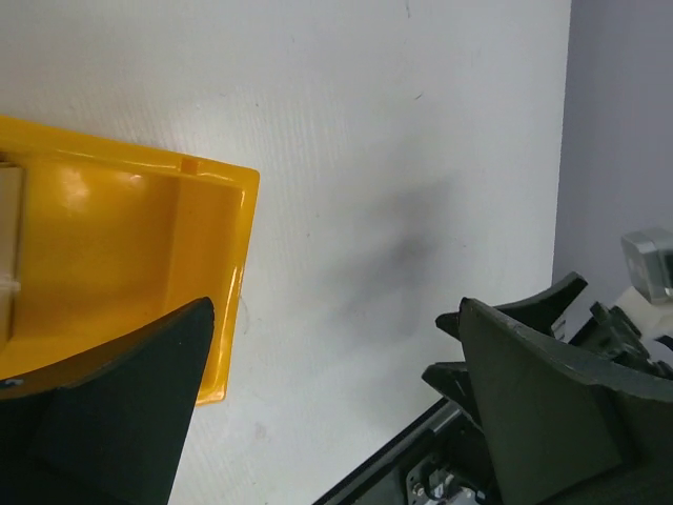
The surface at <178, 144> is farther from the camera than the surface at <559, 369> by 15 cm.
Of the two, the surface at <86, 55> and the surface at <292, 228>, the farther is the surface at <292, 228>.
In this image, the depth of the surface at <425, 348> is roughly 45 cm.
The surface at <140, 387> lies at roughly 10 cm from the camera.
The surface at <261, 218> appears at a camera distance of 28 cm.
